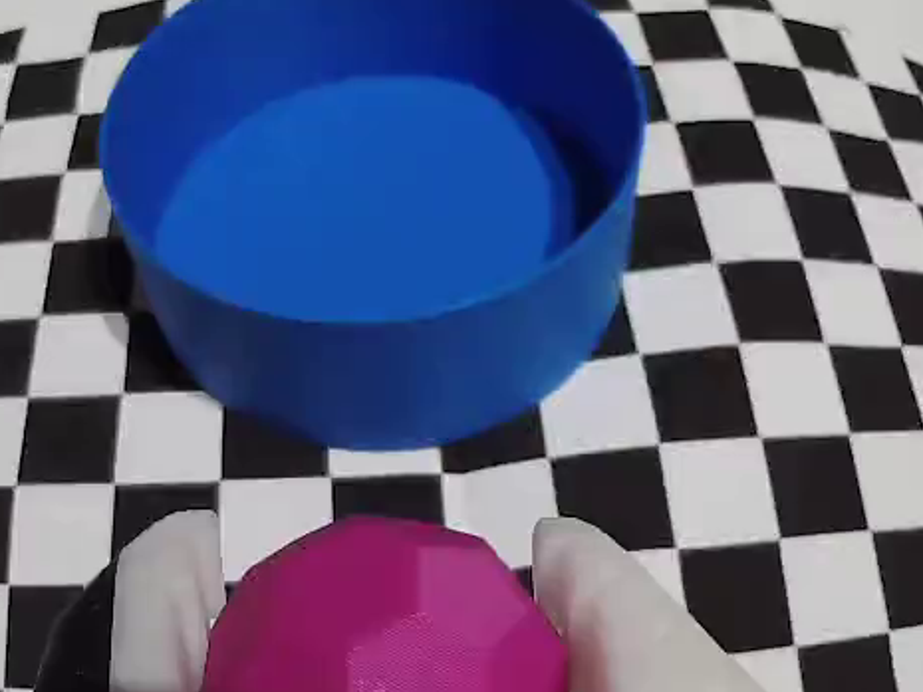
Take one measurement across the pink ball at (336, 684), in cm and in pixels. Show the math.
Physical span ≈ 3.4 cm
Edge pixels: (205, 684), (566, 684)
Span in the image = 566 - 205 = 361 px
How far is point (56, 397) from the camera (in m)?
0.20
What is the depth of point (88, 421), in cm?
20.1
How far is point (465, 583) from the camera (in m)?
0.10
